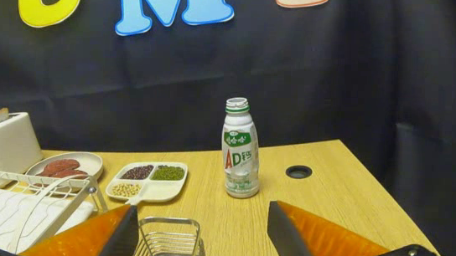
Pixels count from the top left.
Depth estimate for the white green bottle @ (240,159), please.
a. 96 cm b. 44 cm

b. 44 cm

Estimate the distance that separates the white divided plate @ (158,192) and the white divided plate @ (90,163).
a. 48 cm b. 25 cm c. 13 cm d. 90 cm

b. 25 cm

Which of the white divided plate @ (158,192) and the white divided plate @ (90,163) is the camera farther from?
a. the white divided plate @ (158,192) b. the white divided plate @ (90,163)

b. the white divided plate @ (90,163)

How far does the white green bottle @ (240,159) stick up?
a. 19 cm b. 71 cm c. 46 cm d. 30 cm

a. 19 cm

